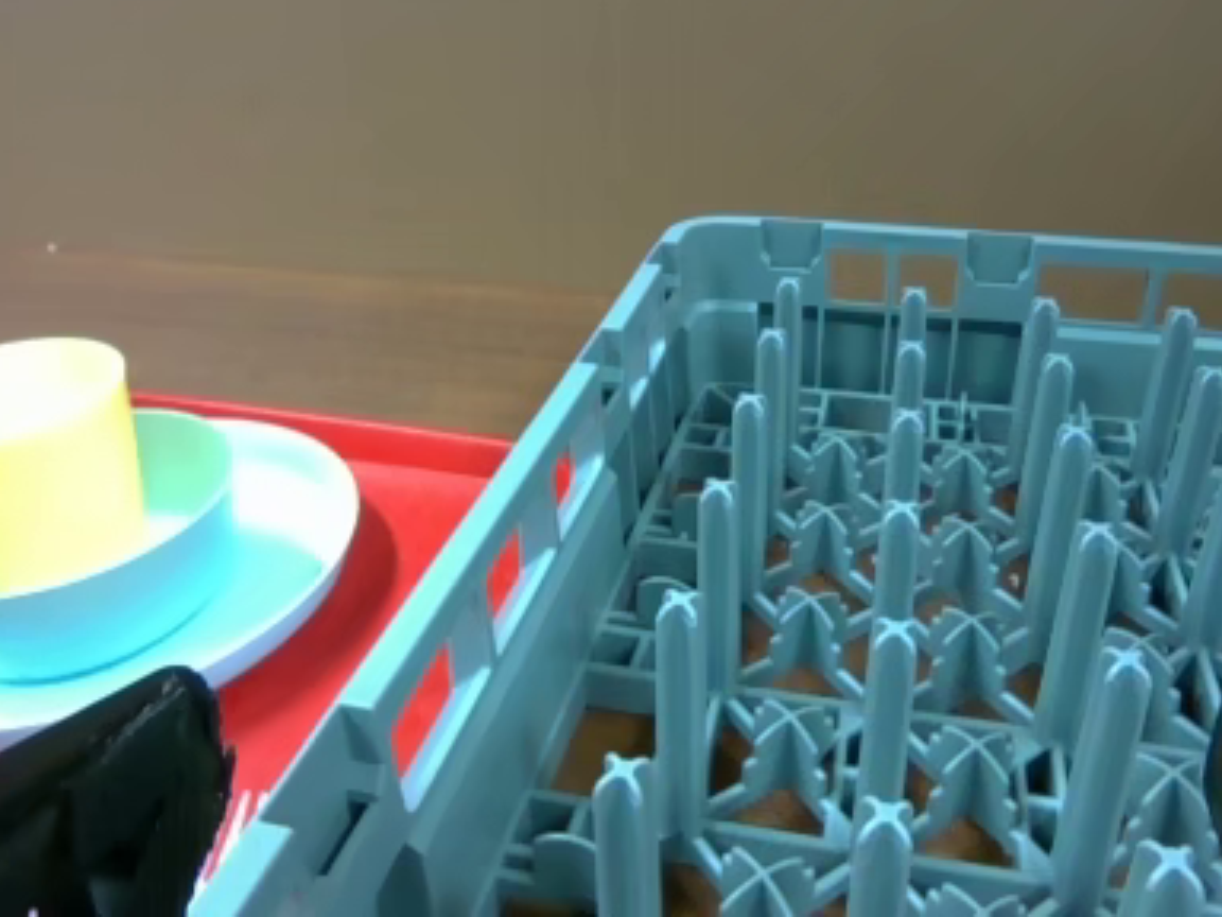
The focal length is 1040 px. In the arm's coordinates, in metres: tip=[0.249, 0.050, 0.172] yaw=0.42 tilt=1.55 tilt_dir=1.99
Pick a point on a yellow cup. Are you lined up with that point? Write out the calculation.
Yellow cup: pixel (7, 453)
Where the gripper would land if lowered vertically: below the image
Gap right in the image ≈ -0.221 m
Gap up in the image ≈ 0.201 m
Image right, in the arm's axes = (cos(yaw), sin(yaw)) = (cos(0.42), sin(0.42)) = (0.913, 0.408)
Image up, in the arm's axes = (-sin(yaw), cos(yaw)) = (-0.408, 0.913)
Move = gap right × image right + gap up × image up = -0.221 × (0.913, 0.408) + 0.201 × (-0.408, 0.913) = (-0.284, 0.093) m
Goal = tip + move = (0.249, 0.050) + (-0.284, 0.093) = (-0.035, 0.143) m
Length of the move = √((-0.284)² + 0.093²) = 0.299 m
Lined up (within 0.02 m)? 0.299 ≥ 0.02, so no
